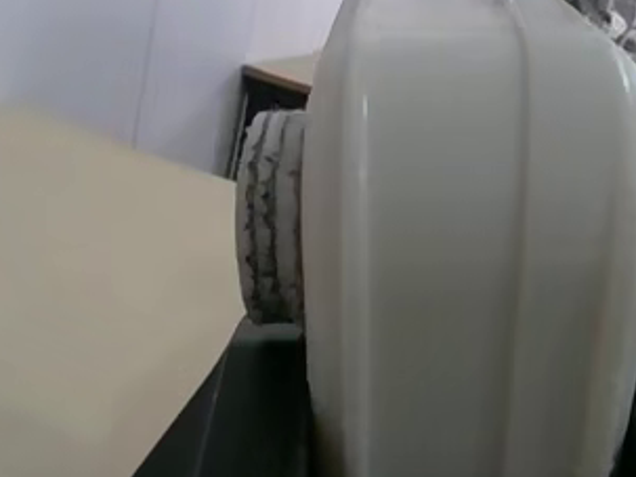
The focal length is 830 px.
- pixel (355, 400) depth from viewpoint (m): 0.063
- pixel (479, 402) distance from viewpoint (m): 0.062
- measured depth of pixel (420, 97) (m): 0.061
- depth of pixel (357, 61) (m): 0.063
- viewer distance to pixel (414, 351) (m): 0.061
